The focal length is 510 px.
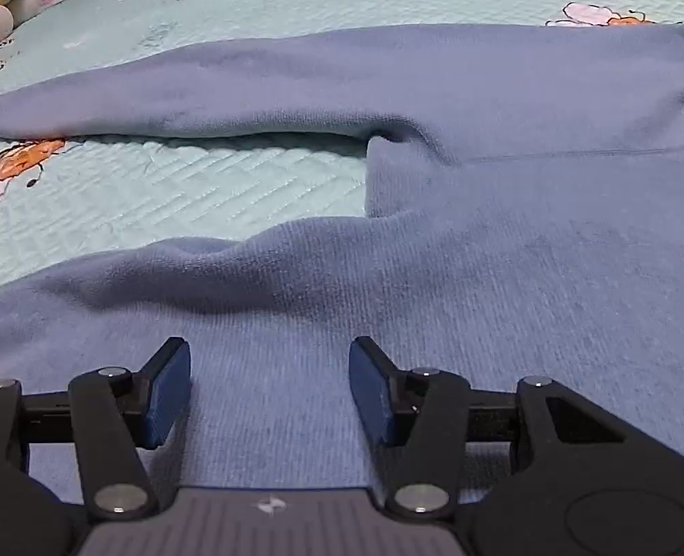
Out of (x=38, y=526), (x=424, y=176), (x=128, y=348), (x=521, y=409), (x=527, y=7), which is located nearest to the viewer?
(x=38, y=526)

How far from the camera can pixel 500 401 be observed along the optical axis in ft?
0.31

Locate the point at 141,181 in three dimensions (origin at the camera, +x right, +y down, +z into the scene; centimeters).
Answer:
(-11.9, -5.7, 28.5)

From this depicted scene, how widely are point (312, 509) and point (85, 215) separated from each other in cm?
26.2

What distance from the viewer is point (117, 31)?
0.65m

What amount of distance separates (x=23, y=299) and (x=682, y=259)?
0.882ft

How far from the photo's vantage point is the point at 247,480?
0.397ft

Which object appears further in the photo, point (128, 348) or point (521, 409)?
point (128, 348)

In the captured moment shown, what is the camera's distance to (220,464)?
12.8 cm

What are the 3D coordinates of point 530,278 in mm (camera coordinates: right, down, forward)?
(62, 1, 160)

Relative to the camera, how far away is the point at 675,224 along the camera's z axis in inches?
6.29

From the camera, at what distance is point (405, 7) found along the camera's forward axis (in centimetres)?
44.9

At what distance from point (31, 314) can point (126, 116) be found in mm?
193

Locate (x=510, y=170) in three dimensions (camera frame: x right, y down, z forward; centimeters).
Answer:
(7.0, -4.3, 19.9)

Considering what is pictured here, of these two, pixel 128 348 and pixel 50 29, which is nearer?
pixel 128 348

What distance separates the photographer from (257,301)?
18.0 cm

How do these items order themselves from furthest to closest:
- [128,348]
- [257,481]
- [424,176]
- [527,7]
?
1. [527,7]
2. [424,176]
3. [128,348]
4. [257,481]

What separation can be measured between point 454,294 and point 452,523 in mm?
108

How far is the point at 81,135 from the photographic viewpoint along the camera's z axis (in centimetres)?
36.4

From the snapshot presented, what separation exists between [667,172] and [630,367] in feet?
0.32

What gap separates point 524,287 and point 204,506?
5.05 inches

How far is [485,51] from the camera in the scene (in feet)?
0.99

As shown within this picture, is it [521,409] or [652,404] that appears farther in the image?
[652,404]
